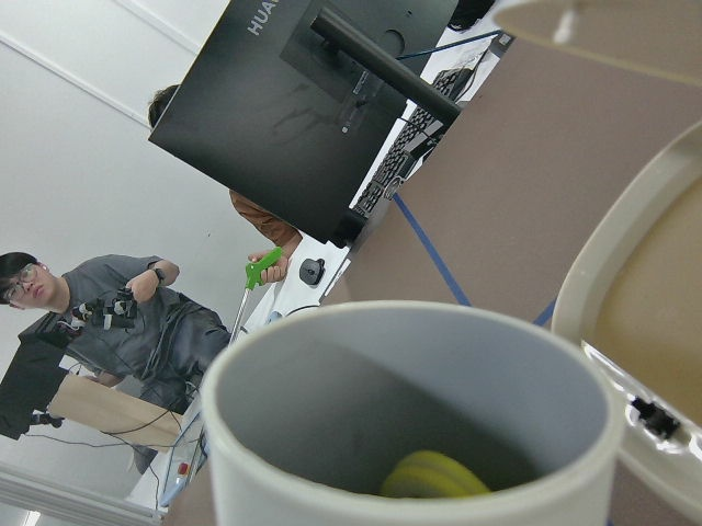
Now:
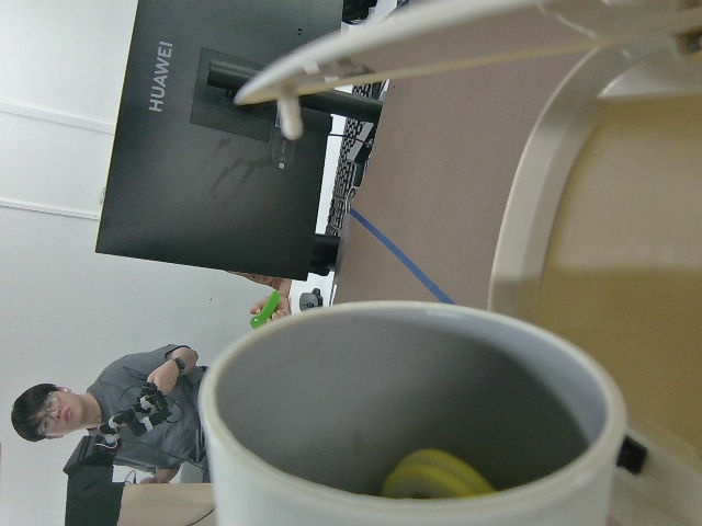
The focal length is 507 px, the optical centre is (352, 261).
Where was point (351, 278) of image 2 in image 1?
[369, 258]
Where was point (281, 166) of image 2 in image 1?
[344, 130]
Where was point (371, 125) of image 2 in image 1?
[440, 124]
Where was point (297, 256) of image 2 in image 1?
[324, 220]
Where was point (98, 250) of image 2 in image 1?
[151, 139]
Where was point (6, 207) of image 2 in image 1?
[53, 73]
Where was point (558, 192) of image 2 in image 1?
[660, 211]
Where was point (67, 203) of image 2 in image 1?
[112, 92]
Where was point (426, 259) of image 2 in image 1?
[456, 260]
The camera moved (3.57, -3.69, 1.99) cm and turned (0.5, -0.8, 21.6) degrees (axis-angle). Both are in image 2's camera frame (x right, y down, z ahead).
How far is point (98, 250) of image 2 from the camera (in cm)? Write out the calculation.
In image 1: (151, 139)
Lens distortion: small
Corrected for the turn = (151, 139) rotated by (-0.5, 0.8, -21.6) degrees = (130, 225)
Parallax in x = 130 - 98 = 32 px
Pixels from centre = 130 - 352 = -222 px
Depth = (focal length * move right - pixels from centre * move ahead) / parallax = (507 * 3.57 - (-222) * 1.99) / 32 = (1809.99 - (-441.78)) / 32 = 2251.77 / 32 = 70.4 cm
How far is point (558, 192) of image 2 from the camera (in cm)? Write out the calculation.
In image 1: (660, 211)
Lens distortion: small
Corrected for the turn = (660, 211) rotated by (-0.5, 0.8, -21.6) degrees = (629, 103)
Parallax in y = 103 - 192 = -89 px
Pixels from centre = 103 - 261 = -158 px
Depth = (focal length * move down - pixels from centre * move ahead) / parallax = (507 * (-3.69) - (-158) * 1.99) / (-89) = (-1870.83 - (-314.42)) / (-89) = -1556.41 / (-89) = 17.5 cm
